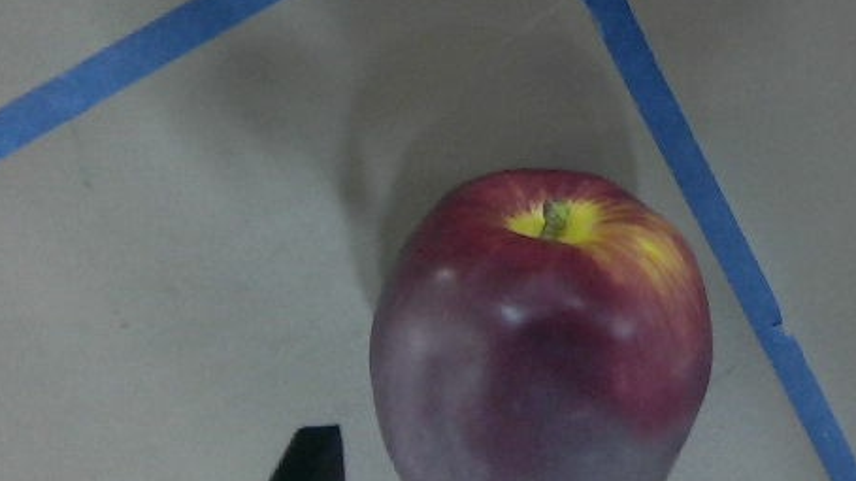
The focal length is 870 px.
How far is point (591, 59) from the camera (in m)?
0.22
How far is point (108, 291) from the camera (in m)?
0.22
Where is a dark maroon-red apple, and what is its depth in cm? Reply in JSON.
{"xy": [542, 349], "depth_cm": 18.2}
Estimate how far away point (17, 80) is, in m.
0.20
